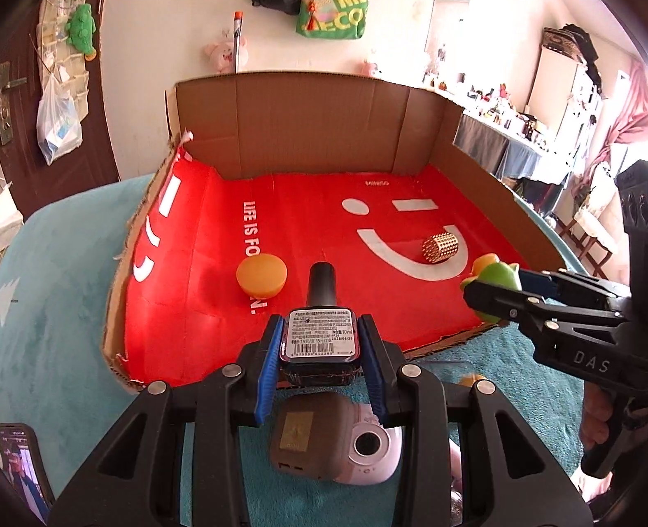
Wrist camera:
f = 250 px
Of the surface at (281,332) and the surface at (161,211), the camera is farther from the surface at (161,211).
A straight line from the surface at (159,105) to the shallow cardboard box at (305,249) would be 50 inches long.
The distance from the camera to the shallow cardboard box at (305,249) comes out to 9 inches.
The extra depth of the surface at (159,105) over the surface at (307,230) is 25 inches.
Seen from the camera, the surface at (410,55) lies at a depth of 41 inches.
